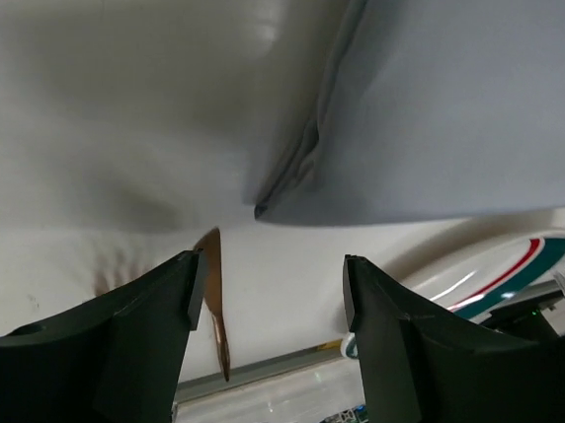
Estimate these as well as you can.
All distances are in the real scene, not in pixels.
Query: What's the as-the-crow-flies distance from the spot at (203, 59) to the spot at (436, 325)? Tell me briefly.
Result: Best guess: 8.5 cm.
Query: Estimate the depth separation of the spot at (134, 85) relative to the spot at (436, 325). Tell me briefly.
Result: Roughly 2.2 cm farther from the camera.
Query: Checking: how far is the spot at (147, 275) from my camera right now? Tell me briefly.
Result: About 11.6 cm from the camera.
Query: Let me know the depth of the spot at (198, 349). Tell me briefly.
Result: Depth: 26.3 cm.
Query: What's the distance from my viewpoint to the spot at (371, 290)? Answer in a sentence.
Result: Its depth is about 10.4 cm.
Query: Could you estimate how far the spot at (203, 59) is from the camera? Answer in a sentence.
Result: The camera is 10.1 cm from the spot at (203, 59).
